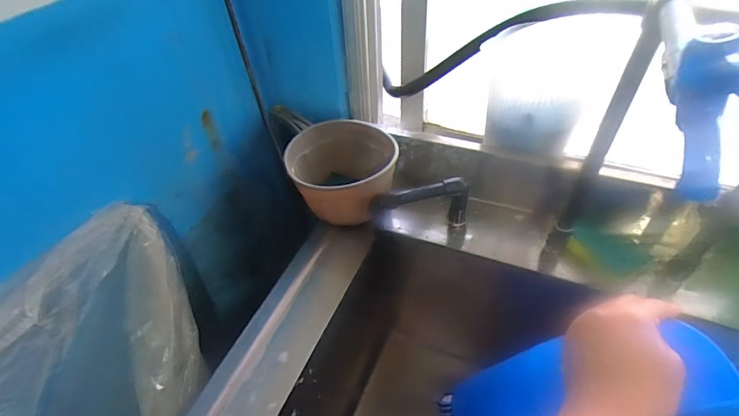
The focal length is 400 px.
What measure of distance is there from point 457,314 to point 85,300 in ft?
2.032

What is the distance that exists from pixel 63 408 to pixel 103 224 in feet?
0.805

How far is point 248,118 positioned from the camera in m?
0.674

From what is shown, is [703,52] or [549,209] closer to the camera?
[703,52]

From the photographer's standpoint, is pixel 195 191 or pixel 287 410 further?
pixel 195 191

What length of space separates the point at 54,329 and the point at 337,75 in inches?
20.33

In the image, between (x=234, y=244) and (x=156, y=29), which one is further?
(x=234, y=244)

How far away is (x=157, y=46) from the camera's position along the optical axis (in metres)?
0.520

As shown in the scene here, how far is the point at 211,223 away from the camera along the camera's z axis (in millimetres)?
687

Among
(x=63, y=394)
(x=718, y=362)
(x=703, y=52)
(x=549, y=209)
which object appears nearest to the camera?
(x=703, y=52)

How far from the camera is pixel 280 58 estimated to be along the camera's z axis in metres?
0.693

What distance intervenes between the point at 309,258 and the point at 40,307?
32.1cm

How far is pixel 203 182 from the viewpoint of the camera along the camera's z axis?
636mm

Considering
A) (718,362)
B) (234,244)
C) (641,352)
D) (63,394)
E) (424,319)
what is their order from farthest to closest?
(424,319) > (234,244) > (63,394) > (718,362) > (641,352)

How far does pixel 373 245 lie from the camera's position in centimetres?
62.3

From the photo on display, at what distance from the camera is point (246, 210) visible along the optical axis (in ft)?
2.476

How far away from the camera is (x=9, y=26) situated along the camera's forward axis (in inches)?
15.20

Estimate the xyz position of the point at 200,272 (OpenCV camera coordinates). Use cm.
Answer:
(-28.8, 11.0, 68.7)

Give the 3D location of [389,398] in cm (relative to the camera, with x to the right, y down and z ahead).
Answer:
(4.0, 37.3, 79.2)

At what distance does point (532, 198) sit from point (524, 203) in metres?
0.018

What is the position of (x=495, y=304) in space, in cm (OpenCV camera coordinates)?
(23.9, 18.4, 76.6)

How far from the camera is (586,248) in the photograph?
57.9 cm

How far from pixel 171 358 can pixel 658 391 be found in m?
0.553
